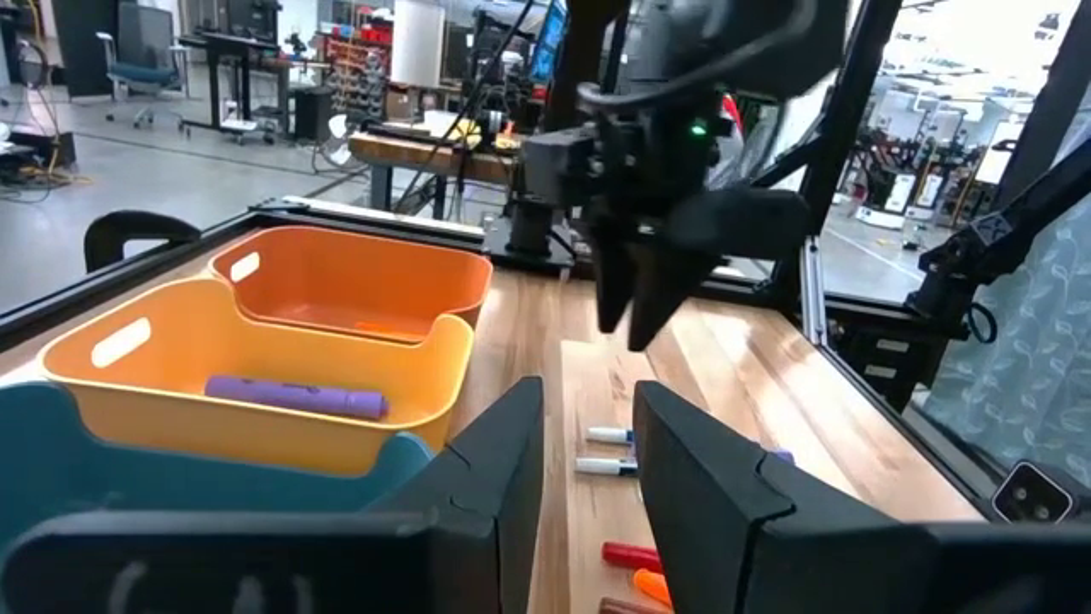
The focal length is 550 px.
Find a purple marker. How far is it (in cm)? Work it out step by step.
Pixel: (294, 396)
Endpoints: (204, 387), (387, 407)
Size in the image = sqrt((387 - 204)**2 + (407 - 387)**2) = 184 px
Real size ~ 11.6 cm
Distance from the camera = focal length * real size / size in the image = 550 * 11.6 / 184 = 34.7 cm
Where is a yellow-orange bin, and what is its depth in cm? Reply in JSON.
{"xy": [307, 439], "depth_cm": 26.6}
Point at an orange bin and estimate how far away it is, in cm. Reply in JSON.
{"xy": [369, 292], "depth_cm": 55.8}
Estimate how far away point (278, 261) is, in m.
0.537
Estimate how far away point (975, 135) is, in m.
3.840
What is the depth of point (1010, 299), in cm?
189.0
